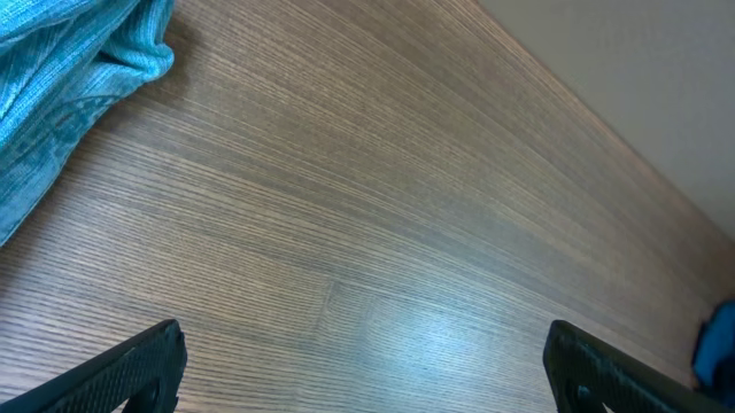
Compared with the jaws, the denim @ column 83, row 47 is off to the left.
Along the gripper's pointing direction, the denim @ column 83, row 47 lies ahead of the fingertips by 0.098 m.
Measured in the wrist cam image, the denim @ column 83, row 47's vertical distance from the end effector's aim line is 0.064 m up.
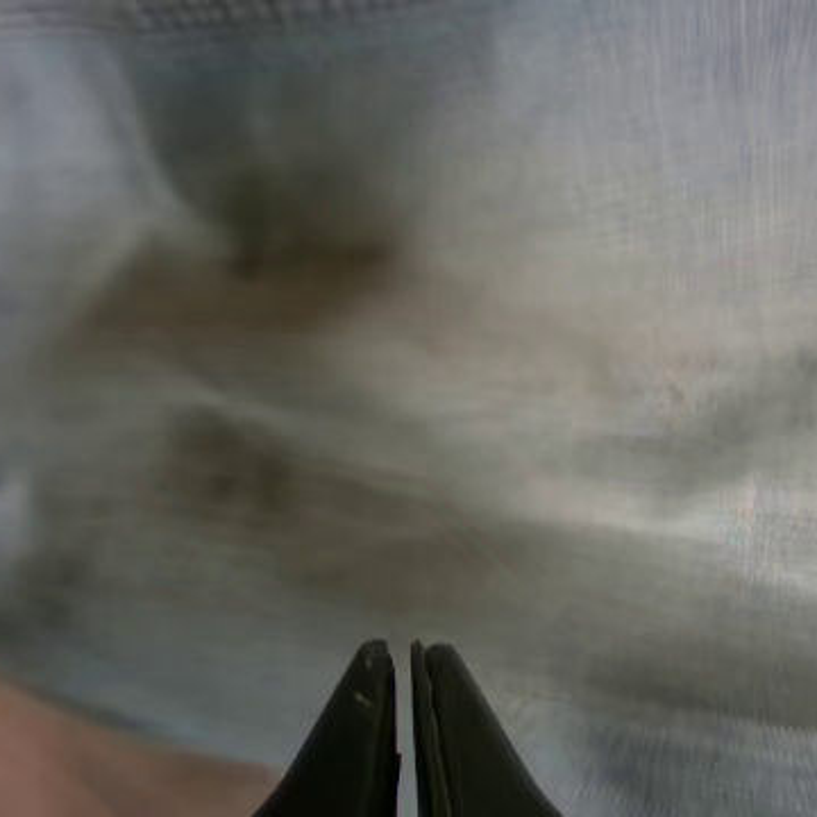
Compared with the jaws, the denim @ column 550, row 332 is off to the right.
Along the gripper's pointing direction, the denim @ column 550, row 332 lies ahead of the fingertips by 0.069 m.
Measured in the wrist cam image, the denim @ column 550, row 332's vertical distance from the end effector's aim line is 0.023 m up.
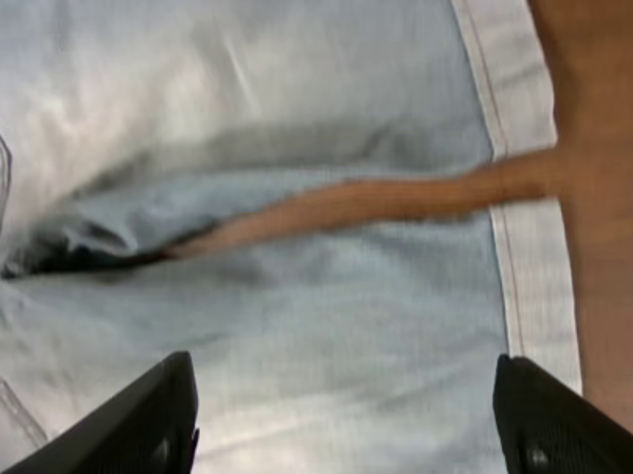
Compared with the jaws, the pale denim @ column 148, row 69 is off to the left.
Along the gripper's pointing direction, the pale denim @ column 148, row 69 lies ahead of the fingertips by 0.222 m.
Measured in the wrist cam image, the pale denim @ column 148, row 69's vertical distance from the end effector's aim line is 0.014 m up.
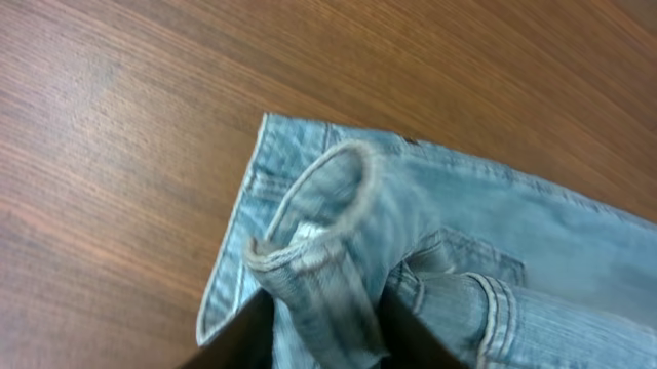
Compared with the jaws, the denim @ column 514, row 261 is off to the right.
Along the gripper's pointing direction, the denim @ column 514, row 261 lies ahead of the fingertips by 0.121 m.
